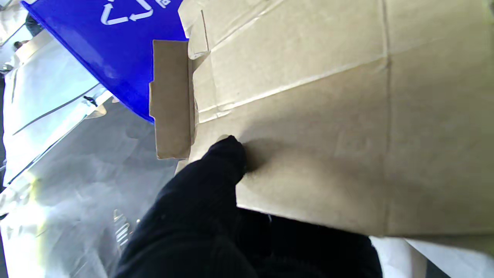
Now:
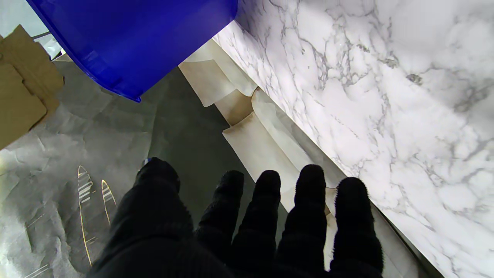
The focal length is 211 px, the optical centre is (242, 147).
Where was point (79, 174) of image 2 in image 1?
[115, 218]
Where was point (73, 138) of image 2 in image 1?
[107, 185]
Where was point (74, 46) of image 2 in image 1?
[112, 83]
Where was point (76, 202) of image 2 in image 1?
[115, 245]
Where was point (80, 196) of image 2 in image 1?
[118, 239]
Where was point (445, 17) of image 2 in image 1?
out of view
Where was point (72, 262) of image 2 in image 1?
out of view
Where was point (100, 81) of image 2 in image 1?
[136, 110]
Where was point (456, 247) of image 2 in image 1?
out of view
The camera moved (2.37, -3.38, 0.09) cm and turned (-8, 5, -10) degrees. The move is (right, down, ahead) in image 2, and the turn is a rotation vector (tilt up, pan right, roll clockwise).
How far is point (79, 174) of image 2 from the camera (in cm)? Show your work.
Same point in image 1: (115, 218)
Lens distortion: small
With the camera's turn undone = (115, 218) rotated by (8, -5, 10) degrees = (84, 165)
Parallax in y = 165 - 174 = -9 px, too small to triangulate
Depth by eye ≈ 76.8 cm
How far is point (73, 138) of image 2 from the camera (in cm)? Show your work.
Same point in image 1: (107, 185)
Lens distortion: small
With the camera's turn undone = (107, 185) rotated by (8, -5, 10) degrees = (78, 130)
Parallax in y = 130 - 138 = -8 px, too small to triangulate
Depth by eye ≈ 82.1 cm
